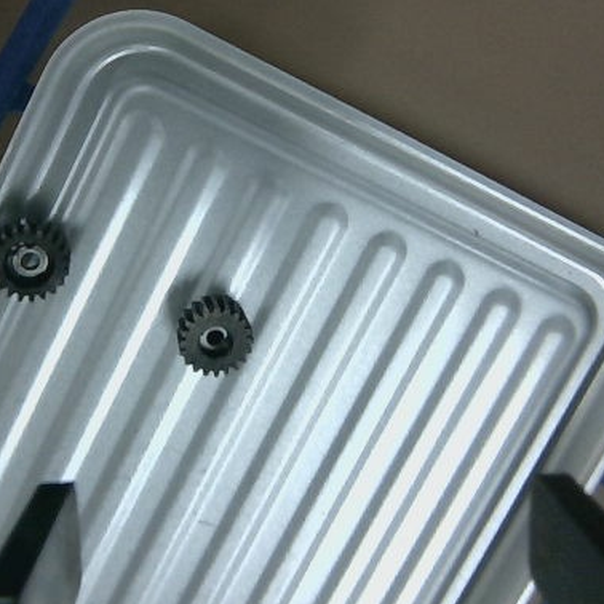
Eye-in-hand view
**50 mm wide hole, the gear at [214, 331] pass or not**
yes

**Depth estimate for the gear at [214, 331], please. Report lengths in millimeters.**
213 mm

